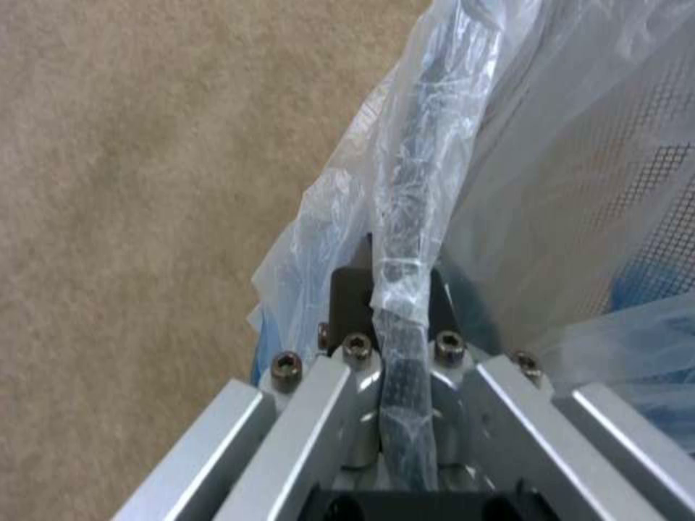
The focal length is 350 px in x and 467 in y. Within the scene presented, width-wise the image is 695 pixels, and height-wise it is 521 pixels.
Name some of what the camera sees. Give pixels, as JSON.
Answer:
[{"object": "clear bag", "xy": [405, 209]}]

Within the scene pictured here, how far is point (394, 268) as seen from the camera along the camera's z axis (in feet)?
0.338

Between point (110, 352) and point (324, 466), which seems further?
point (110, 352)

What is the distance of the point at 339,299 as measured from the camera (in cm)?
11.5

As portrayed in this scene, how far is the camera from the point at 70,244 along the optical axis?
340 millimetres

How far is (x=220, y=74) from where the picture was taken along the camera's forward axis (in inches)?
16.41

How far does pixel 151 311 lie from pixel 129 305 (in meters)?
0.021

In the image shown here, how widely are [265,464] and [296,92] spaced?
41.0 cm

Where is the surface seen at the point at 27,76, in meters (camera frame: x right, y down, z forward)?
(-0.343, -0.151, 0.374)

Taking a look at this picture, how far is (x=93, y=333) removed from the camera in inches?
12.79

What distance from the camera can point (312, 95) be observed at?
43.2 cm

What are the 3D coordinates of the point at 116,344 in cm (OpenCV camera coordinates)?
(-21.5, 5.6, 32.6)

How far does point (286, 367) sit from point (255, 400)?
0.018m

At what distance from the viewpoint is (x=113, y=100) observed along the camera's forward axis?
0.385 m

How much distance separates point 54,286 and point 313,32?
0.357 metres

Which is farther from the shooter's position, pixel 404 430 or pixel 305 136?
pixel 305 136

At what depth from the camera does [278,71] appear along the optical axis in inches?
16.99

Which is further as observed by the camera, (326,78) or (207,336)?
(326,78)
